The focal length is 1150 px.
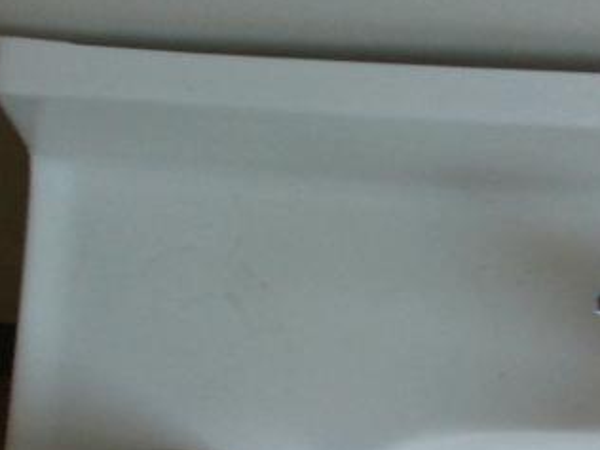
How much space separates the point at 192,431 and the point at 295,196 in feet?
0.302

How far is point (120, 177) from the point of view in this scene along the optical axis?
41.6cm

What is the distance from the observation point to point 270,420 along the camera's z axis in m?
0.402

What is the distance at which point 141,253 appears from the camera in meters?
0.412

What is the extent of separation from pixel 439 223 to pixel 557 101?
2.69 inches

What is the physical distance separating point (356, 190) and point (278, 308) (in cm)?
5.1

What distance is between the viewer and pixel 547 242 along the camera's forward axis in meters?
0.416

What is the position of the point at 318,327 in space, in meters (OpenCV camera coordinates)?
(0.006, 0.037, 0.409)

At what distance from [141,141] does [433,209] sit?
0.352 ft

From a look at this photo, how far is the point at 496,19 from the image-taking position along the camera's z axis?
36.5 centimetres

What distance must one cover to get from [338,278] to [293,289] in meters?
0.017

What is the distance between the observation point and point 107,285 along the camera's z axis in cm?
40.9

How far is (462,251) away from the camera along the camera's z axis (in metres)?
0.415

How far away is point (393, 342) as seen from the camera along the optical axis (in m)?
0.409

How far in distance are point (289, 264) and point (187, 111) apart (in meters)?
0.073

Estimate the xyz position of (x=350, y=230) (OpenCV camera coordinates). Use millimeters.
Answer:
(18, 2, 416)

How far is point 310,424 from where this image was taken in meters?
0.403

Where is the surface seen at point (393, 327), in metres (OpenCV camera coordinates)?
(0.034, 0.037, 0.410)
